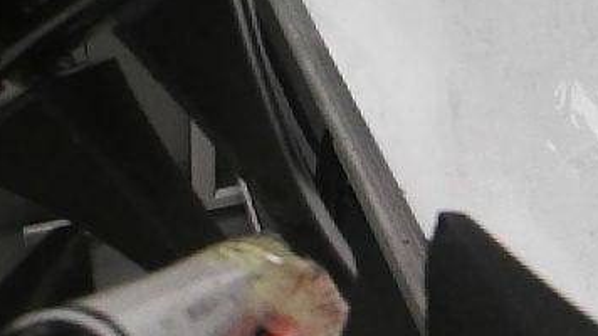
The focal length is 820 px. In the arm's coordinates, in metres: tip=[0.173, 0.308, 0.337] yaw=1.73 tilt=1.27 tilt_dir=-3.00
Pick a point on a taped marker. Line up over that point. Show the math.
Taped marker: at (190, 316)
Spot straight below the gripper: (268, 278)
Gap right in the image: about -0.009 m
Gap up in the image: about -0.021 m
Image right, in the arm's axes = (cos(yaw), sin(yaw)) = (cos(1.73), sin(1.73)) = (-0.159, 0.987)
Image up, in the arm's axes = (-sin(yaw), cos(yaw)) = (-0.987, -0.159)
Move = gap right * image right + gap up * image up = -0.009 * (-0.159, 0.987) + (-0.021) * (-0.987, -0.159) = (0.022, -0.006) m
Goal = tip + move = (0.173, 0.308) + (0.022, -0.006) = (0.195, 0.302) m
Distance to move = sqrt(0.022^2 + (-0.006)^2) = 0.023 m
Lined up already (within 0.02 m)? 0.023 >= 0.02, so no
